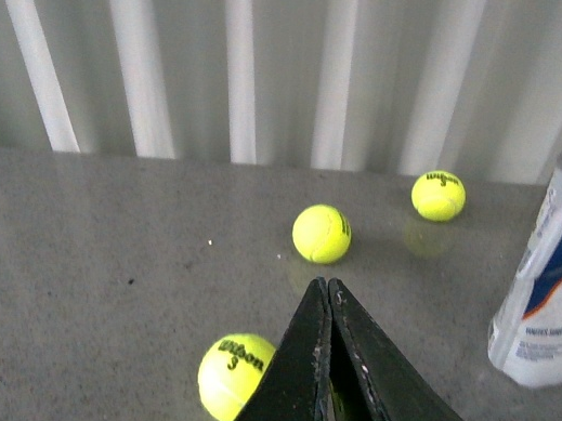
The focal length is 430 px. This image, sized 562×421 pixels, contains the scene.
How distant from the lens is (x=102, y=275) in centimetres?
47.1

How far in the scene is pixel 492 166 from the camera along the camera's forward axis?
2.313 feet

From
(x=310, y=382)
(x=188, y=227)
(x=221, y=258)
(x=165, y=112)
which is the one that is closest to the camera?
(x=310, y=382)

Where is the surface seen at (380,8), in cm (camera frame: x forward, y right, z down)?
(55.7, 13.0, -26.4)

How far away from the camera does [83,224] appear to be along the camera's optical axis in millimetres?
545

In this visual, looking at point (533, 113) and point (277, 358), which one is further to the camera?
point (533, 113)

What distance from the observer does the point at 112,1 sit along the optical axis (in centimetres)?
57.2

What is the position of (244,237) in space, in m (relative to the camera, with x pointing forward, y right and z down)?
(0.541, -0.046, 0.034)

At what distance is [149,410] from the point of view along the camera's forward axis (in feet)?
1.136

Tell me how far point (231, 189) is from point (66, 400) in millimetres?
355

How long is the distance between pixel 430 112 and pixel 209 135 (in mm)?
344

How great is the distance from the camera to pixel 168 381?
0.369m

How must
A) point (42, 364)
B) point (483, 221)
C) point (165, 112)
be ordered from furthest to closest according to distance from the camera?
point (165, 112), point (483, 221), point (42, 364)

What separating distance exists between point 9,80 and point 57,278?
38.4 centimetres

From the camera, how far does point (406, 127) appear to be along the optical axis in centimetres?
66.3

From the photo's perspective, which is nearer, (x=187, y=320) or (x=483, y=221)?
(x=187, y=320)

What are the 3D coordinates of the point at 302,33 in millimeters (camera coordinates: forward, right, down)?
(590, 30, -244)

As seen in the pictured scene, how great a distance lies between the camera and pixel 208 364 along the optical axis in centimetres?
32.3

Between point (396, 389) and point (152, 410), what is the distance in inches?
13.11

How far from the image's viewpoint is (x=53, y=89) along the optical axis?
0.633 metres

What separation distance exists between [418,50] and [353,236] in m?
0.278

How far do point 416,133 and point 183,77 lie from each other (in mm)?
361

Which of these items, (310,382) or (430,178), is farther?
(430,178)
